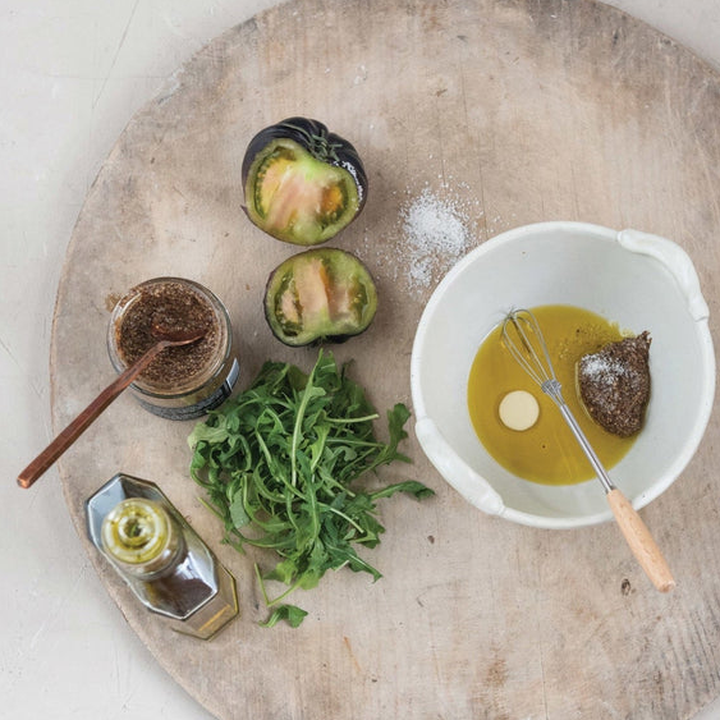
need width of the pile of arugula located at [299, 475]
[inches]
Around 5.9 inches.
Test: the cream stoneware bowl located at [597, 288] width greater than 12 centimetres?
Yes.
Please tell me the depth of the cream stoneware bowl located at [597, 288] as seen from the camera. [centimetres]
Around 94.4 centimetres.
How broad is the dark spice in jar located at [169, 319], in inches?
Around 2.6 inches.
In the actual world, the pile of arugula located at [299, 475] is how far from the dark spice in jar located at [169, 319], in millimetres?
Around 120 millimetres.
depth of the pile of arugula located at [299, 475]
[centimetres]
Around 91.7 centimetres.
